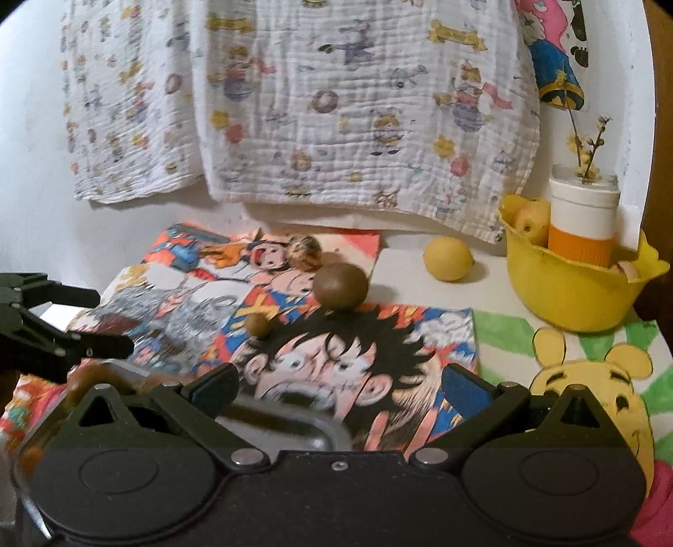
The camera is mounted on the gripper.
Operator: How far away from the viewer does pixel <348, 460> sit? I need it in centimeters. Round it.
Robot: Roughly 5 cm
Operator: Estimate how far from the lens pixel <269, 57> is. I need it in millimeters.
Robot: Roughly 334 mm
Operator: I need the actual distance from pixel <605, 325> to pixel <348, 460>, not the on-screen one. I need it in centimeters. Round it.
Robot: Roughly 33 cm
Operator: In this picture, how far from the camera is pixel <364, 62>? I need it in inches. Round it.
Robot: Roughly 12 in
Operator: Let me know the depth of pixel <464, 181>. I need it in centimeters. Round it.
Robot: Roughly 36 cm
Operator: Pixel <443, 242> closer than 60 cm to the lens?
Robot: Yes
